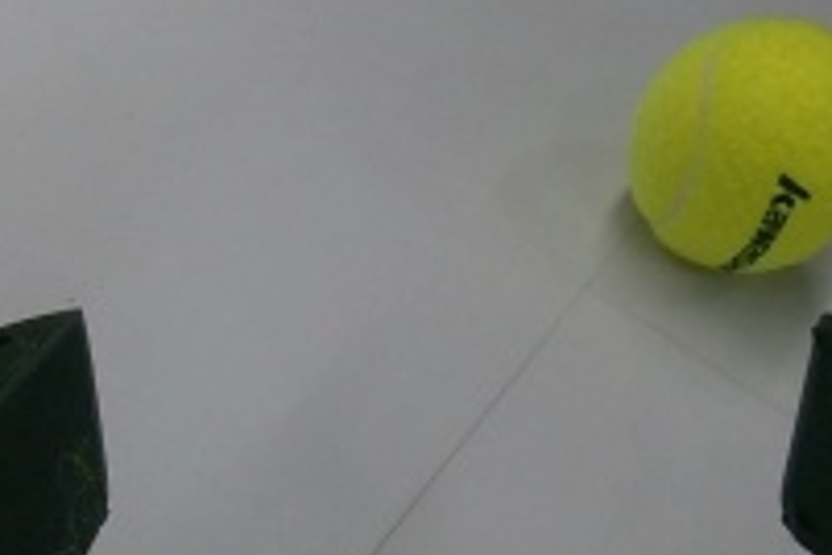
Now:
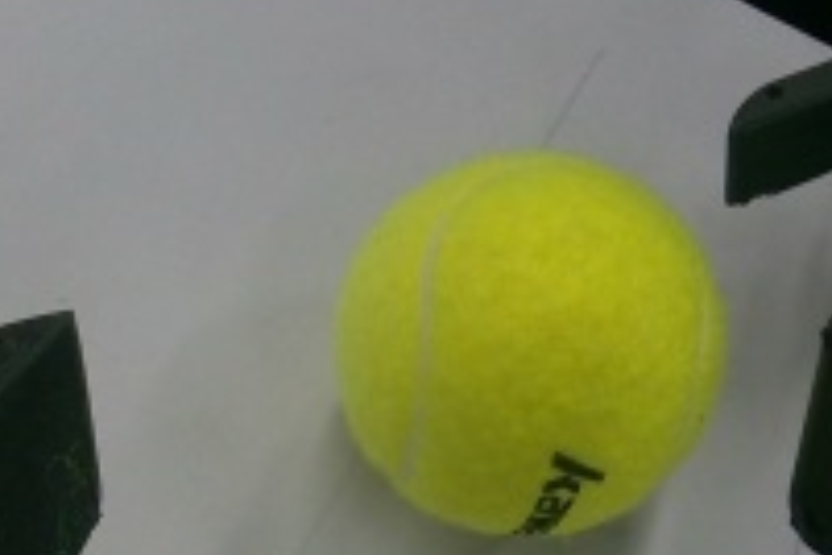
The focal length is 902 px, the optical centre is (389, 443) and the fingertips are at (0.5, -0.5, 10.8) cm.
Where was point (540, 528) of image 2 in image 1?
[761, 244]
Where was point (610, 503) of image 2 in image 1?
[808, 240]
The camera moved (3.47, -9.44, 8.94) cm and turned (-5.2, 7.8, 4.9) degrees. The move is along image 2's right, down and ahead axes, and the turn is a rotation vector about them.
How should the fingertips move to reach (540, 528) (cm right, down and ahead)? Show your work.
Same point in image 1: (761, 244)
Lens distortion: small
Without the rotation = (761, 244) rotated by (5.2, -7.8, -4.9) degrees = (611, 141)
Parallax in y = 141 - 528 = -387 px
Pixels from centre = 141 - 443 = -302 px
Depth = (focal length * move down - pixels from centre * move ahead) / parallax = (902 * (-9.44) - (-302) * 8.94) / (-387) = (-8514.88 - (-2699.88)) / (-387) = -5815 / (-387) = 15.0 cm
Right of the camera = (x - centre x) * depth / focal length = (540 - 389) * 15.0 / 902 = 2.5 cm
Down from the camera = (y - centre y) * depth / focal length = (528 - 443) * 15.0 / 902 = 1.4 cm
Offset = (right, down, depth) - fingertips = (2.5, 1.4, 15.0) - (0.5, -0.5, 10.8) = (2.0, 1.9, 4.2) cm
Would the fingertips close on that exact spot? no
